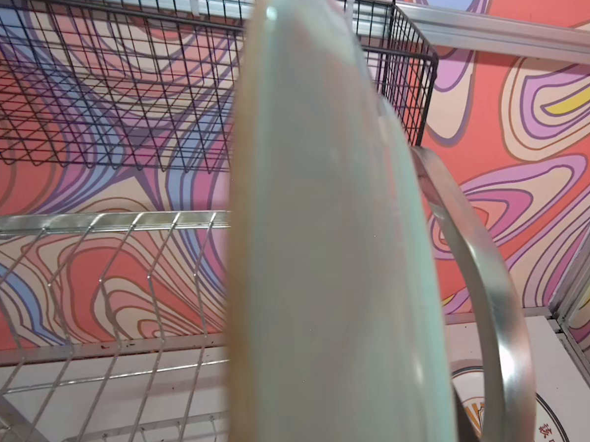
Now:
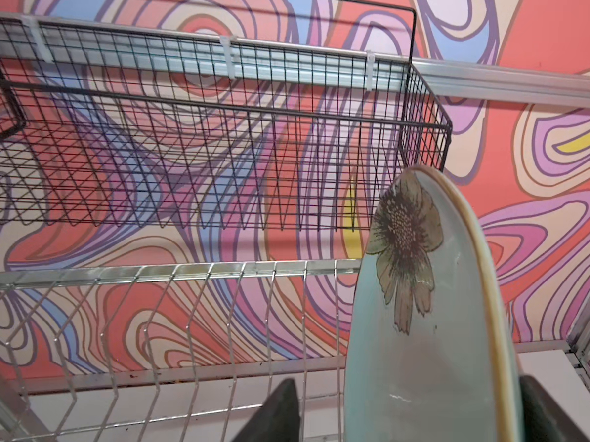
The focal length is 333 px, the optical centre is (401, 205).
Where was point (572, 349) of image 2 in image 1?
[554, 315]
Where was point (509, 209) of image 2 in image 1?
[495, 173]
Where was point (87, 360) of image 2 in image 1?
[53, 332]
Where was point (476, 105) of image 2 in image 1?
[463, 60]
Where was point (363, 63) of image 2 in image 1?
[343, 3]
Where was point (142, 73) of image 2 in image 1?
[94, 10]
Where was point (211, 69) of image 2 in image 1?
[171, 3]
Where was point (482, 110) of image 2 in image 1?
[470, 66]
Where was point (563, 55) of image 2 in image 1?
[554, 7]
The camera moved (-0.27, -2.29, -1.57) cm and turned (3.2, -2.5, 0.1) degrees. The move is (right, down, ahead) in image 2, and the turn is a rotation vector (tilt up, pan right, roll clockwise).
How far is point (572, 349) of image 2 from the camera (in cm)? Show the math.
Same point in image 1: (554, 315)
Lens distortion: small, but non-square pixels can throw off triangulation
Estimated depth ≈ 66.7 cm
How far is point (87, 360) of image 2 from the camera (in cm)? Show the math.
Same point in image 1: (53, 332)
Lens distortion: small, but non-square pixels can throw off triangulation
Estimated depth ≈ 50.9 cm
